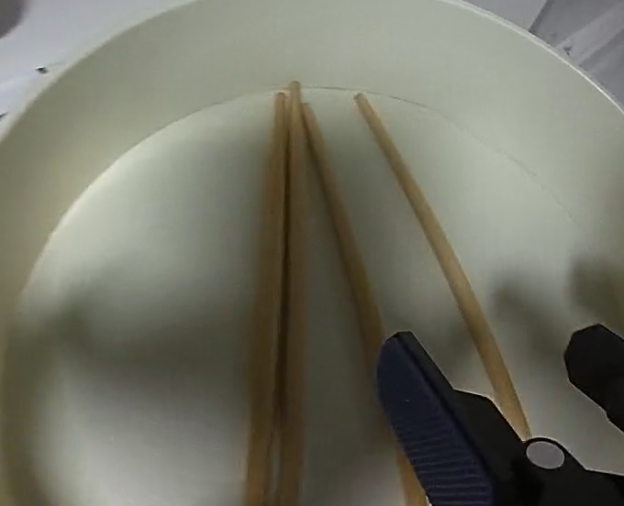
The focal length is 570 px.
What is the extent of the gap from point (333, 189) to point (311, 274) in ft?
0.12

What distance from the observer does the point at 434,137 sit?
0.818ft

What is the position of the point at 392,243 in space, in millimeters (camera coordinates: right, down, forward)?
(32, -3, 222)

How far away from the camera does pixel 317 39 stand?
22.0 centimetres

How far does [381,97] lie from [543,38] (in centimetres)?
8.9

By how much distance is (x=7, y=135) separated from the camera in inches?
5.52

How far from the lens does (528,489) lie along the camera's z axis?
7.6cm

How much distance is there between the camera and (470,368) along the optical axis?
0.689 feet

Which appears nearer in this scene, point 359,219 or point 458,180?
point 359,219

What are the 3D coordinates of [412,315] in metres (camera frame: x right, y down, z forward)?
(0.039, 0.024, 0.213)

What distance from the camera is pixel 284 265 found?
20.7cm

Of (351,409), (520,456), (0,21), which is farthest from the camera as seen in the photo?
(0,21)

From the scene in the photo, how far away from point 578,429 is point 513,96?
0.478 feet

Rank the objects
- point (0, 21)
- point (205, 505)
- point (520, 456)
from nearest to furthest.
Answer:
point (520, 456), point (205, 505), point (0, 21)

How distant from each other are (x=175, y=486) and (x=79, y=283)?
7.8 centimetres

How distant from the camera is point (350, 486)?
7.17 inches

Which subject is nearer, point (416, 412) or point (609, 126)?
point (416, 412)

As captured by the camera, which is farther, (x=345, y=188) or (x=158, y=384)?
(x=345, y=188)

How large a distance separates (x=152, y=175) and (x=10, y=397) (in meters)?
0.10

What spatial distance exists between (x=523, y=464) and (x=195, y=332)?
13.2 cm

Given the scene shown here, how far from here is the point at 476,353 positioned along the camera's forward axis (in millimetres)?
213

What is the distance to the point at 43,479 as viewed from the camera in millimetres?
155

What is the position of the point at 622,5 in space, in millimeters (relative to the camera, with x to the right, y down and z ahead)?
(234, -161, 332)
